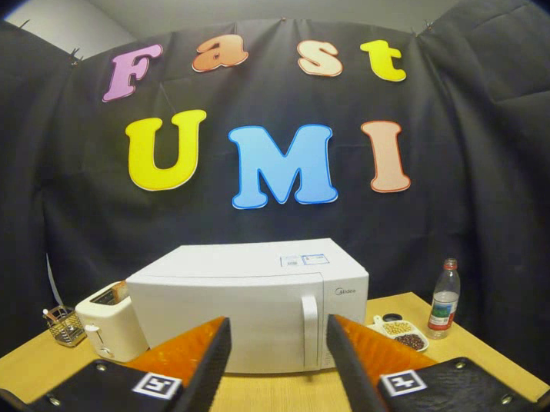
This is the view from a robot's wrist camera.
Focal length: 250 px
Tell me which of point (415, 240) and the vertical handle at (310, 333) is more distant from the lens.
point (415, 240)
Tell me which of point (210, 203) and the microwave at (244, 302) is more distant from the lens.
point (210, 203)
Tell me which of point (432, 168) and point (456, 354) is more distant from the lens.
point (432, 168)
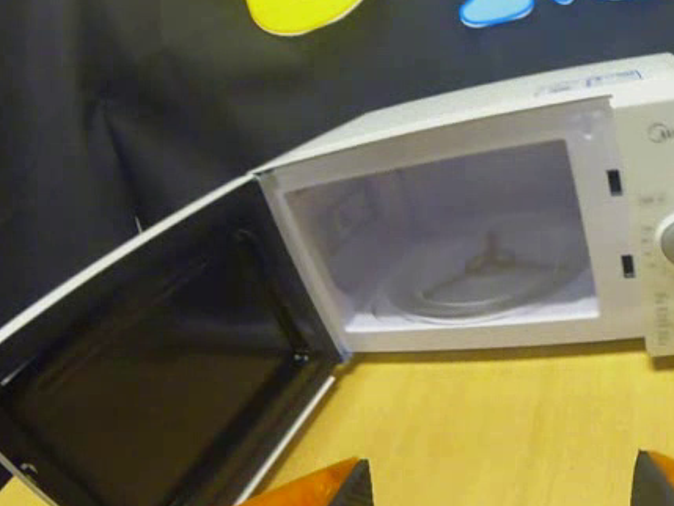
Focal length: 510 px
Tell me which of the table at (569, 432) and point (343, 382) is more distant from the lens.
point (343, 382)
Tell me which of point (205, 289) and the door at (153, 370) is more distant from the lens.
point (205, 289)
Tell me which of point (591, 8) and point (424, 5) is more distant from the lens.
point (424, 5)
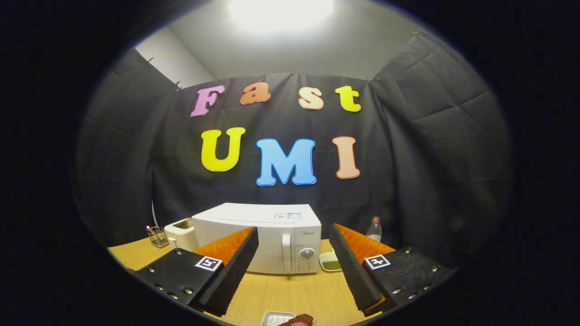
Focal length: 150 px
Tell me which of point (326, 185) and the vertical handle at (286, 259) is more distant from the lens.
point (326, 185)
Tell me which of point (404, 194) and the round knob at (306, 254) is more distant from the lens.
point (404, 194)
Tell me which of point (360, 226) and the white toaster at (181, 232) is more distant from the lens.
point (360, 226)
